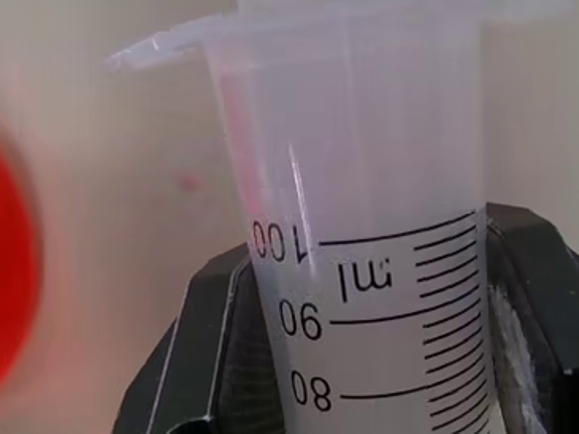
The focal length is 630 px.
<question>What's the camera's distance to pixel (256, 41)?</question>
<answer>7.3 centimeters</answer>
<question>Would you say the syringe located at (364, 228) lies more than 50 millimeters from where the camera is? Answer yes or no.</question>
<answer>yes</answer>
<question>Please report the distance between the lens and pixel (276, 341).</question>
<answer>8.2 centimeters</answer>
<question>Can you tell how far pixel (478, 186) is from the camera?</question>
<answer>7.6 centimeters</answer>
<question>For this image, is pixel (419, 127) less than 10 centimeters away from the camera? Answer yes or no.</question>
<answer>yes</answer>
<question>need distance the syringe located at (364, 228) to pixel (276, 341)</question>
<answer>2.0 centimeters</answer>
